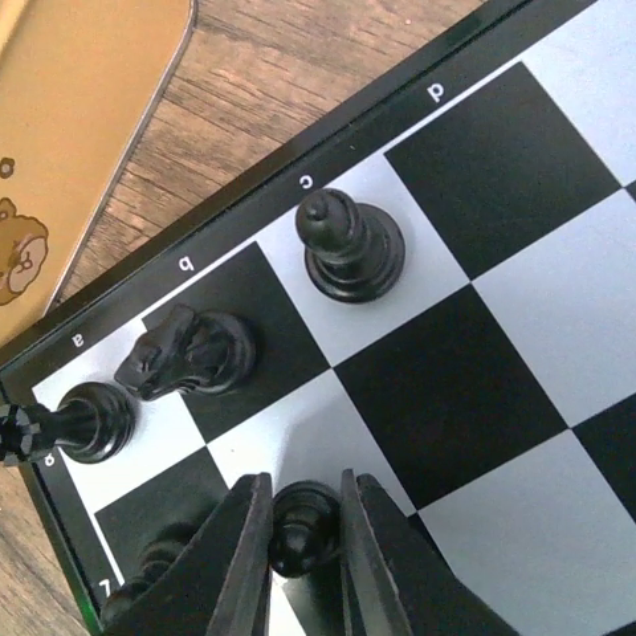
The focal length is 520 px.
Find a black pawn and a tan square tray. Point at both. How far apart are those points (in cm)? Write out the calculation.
Black pawn: at (301, 533), depth ≈ 8.8 cm
Tan square tray: at (21, 200), depth ≈ 11.7 cm
Difference in the image plane ≈ 9.0 cm
Depth difference = 11.7 − 8.8 = 2.9 cm
Total distance = √(difference in the image plane² + depth difference²) = √(9.0² + 2.9²) = 9.5 cm
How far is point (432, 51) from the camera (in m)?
0.10
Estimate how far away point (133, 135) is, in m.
0.14
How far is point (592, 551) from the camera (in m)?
0.09
